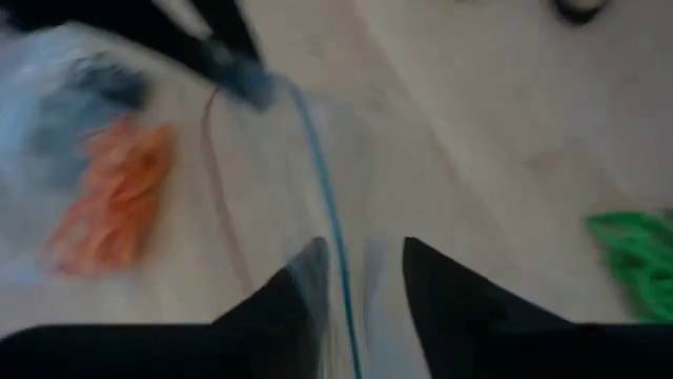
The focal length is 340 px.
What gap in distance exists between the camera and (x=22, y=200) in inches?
10.58

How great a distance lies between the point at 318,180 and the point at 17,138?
0.824 ft

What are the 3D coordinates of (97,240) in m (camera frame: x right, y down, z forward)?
(-0.183, 0.036, 0.255)

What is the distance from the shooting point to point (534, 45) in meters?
0.26

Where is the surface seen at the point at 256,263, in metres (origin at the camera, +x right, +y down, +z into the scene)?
(-0.065, 0.055, 0.265)

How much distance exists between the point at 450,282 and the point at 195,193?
25.7cm

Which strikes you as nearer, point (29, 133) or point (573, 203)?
point (573, 203)

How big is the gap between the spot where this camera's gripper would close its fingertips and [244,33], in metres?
0.09

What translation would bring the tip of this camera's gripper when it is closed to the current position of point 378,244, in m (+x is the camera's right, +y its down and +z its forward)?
(0.019, 0.020, 0.144)

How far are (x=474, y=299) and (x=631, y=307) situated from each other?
229 millimetres

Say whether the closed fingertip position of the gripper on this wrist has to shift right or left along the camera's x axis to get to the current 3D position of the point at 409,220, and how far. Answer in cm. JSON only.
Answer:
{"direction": "right", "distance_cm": 4.2}

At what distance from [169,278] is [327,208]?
0.14 m

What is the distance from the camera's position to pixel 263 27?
305mm

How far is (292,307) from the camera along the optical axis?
0.06m

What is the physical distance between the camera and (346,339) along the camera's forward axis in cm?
24.4

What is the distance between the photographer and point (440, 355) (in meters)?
0.08

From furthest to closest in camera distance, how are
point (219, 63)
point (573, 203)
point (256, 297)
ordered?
point (573, 203) → point (219, 63) → point (256, 297)

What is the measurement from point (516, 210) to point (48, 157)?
1.213 feet

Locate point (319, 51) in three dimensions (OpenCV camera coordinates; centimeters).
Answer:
(-1.7, -12.1, 29.1)

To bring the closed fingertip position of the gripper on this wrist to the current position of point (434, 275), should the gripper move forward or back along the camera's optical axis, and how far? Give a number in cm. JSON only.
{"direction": "back", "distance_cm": 3.0}

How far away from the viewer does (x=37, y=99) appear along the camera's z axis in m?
0.29

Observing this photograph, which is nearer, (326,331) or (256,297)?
(256,297)

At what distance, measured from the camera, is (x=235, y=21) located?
4.56 inches

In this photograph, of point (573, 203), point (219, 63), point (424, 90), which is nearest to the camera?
point (219, 63)

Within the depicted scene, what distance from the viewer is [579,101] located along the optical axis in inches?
9.80

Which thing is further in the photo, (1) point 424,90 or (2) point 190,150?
(2) point 190,150

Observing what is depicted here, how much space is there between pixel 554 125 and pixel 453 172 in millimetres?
81
